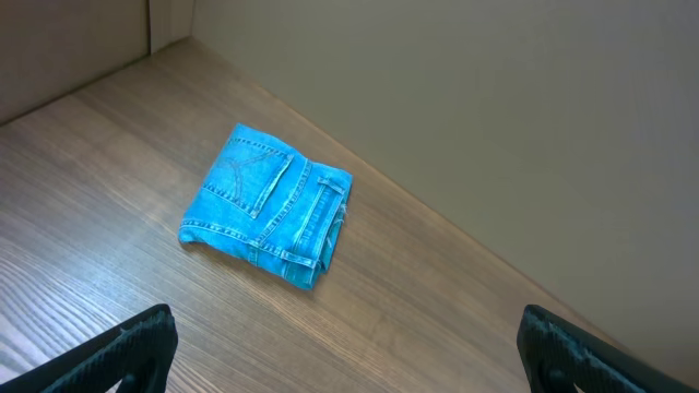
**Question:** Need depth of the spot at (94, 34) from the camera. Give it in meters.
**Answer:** About 0.558 meters.

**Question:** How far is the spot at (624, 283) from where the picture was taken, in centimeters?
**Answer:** About 68.8 centimeters.

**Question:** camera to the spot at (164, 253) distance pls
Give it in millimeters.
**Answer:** About 504 millimeters.

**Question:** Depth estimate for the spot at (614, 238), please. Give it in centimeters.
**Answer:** About 63.3 centimeters.

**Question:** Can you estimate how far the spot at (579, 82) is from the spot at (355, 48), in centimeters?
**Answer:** About 34.9 centimeters.

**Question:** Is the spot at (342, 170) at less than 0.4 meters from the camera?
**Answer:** Nope.

